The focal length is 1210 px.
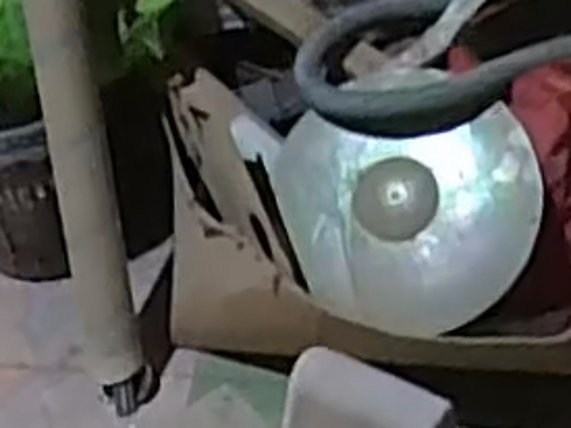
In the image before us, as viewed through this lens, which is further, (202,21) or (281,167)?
(202,21)

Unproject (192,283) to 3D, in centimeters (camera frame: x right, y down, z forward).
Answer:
(-10.7, 8.0, 137.8)

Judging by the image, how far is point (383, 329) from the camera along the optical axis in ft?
4.148

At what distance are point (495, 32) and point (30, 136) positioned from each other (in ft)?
1.801

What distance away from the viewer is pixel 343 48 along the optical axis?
1398mm

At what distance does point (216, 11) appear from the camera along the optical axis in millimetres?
1557

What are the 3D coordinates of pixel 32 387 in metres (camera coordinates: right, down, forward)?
(-0.303, 0.208, 1.428)

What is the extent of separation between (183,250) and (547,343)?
1.362 feet

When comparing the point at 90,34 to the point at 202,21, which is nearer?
the point at 90,34

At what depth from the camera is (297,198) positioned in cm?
132.5

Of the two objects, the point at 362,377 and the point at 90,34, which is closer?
the point at 362,377

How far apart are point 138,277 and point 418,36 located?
0.464 meters

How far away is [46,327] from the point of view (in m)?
1.491

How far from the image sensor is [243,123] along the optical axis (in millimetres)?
1370

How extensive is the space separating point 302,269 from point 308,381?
0.955 metres

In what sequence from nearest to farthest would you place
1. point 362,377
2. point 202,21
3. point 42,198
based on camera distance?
point 362,377
point 42,198
point 202,21

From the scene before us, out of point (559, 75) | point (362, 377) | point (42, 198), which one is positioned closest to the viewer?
point (362, 377)

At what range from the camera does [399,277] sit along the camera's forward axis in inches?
49.85

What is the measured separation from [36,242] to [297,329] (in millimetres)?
397

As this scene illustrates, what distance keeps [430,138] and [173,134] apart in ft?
0.976

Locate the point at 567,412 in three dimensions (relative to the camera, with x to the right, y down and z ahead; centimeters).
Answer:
(29.2, 20.6, 128.2)

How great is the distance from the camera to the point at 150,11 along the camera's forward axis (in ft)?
4.372

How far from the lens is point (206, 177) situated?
53.10 inches
